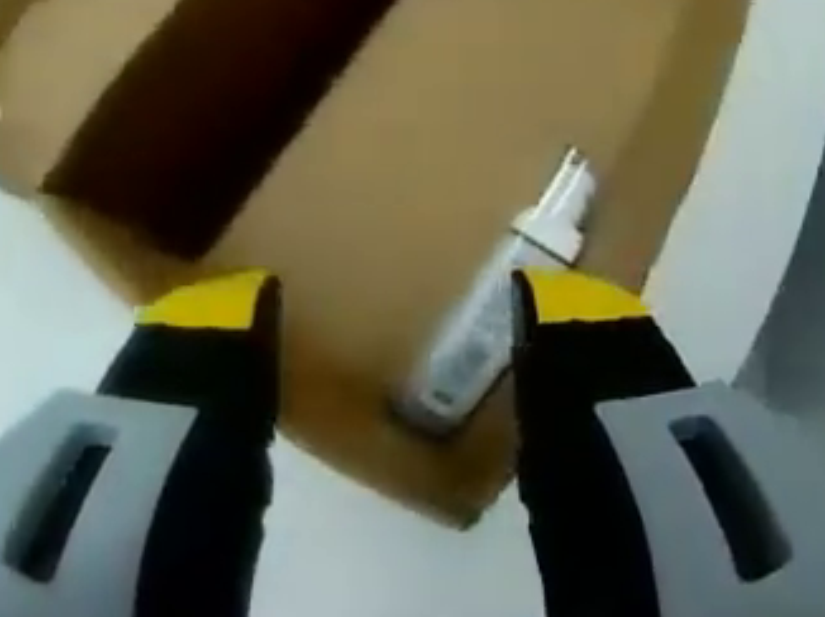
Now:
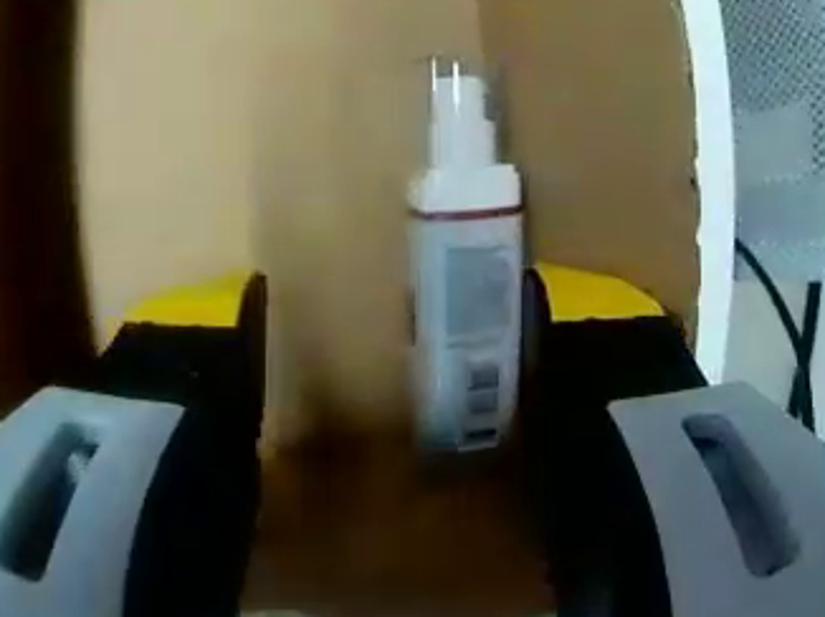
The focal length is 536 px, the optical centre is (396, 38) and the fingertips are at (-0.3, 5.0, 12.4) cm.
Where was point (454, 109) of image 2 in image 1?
[569, 186]
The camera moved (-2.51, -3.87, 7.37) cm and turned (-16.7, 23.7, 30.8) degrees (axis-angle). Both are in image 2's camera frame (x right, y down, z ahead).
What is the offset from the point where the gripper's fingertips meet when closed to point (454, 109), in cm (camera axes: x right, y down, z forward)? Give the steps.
Match in image 1: (569, 186)
Lens distortion: small
Without the rotation = (569, 186) rotated by (16.7, -23.7, -30.8) degrees = (356, -16)
Disparity in y = -16 - 109 = -125 px
Pixels from centre = -16 - 38 = -54 px
Depth = (focal length · move down - pixels from centre · move ahead) / disparity = (536 · (-3.87) - (-54) · 7.37) / (-125) = (-2074.32 - (-397.98)) / (-125) = -1676.34 / (-125) = 13.4 cm
Right of the camera = (x - centre x) · depth / focal length = (454 - 396) · 13.4 / 536 = 1.5 cm
Down from the camera = (y - centre y) · depth / focal length = (109 - 38) · 13.4 / 536 = 1.8 cm
Offset = (right, down, depth) - fingertips = (1.5, 1.8, 13.4) - (-0.3, 5.0, 12.4) = (1.8, -3.2, 1.0) cm
Between the fingers? no
